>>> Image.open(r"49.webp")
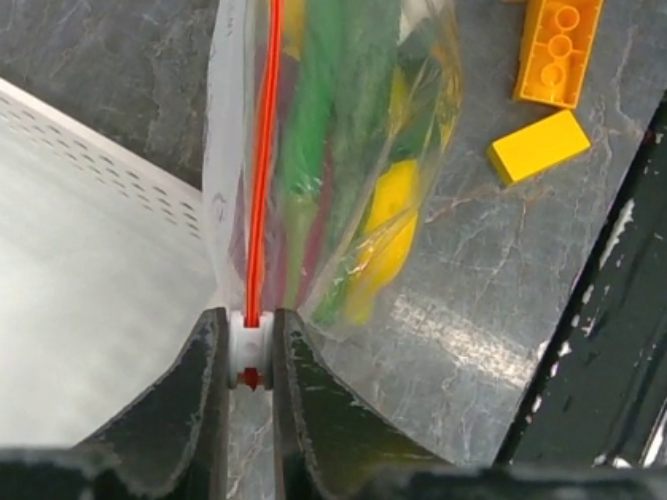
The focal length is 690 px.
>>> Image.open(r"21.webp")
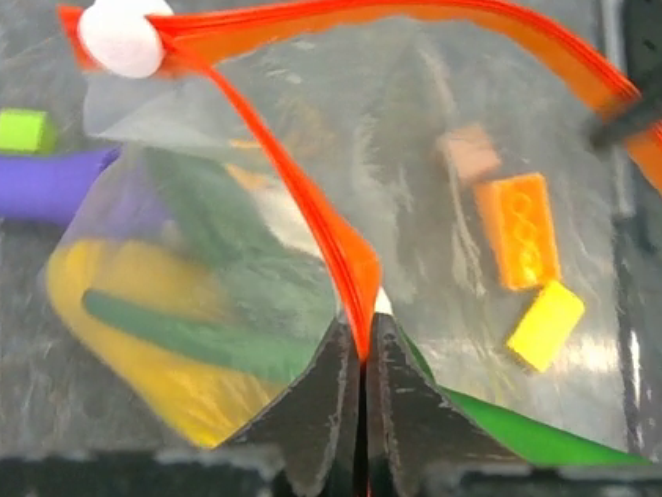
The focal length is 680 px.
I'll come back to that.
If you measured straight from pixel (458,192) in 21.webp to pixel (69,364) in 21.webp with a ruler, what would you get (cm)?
Around 24.4 centimetres.
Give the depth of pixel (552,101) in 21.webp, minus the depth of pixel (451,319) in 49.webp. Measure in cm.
6.7 centimetres.
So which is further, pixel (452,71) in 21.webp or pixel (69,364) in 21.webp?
Pixel (452,71) in 21.webp.
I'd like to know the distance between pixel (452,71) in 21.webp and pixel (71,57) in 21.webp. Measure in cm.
Around 24.0 centimetres.
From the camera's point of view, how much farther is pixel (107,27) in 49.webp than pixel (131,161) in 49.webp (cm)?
Around 10.2 centimetres.
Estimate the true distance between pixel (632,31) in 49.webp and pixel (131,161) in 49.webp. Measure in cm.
Around 31.2 centimetres.
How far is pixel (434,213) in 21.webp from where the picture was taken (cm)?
Around 41.6 centimetres.
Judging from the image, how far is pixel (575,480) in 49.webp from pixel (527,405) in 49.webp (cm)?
Around 36.2 centimetres.
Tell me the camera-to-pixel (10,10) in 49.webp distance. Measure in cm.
Around 39.7 centimetres.
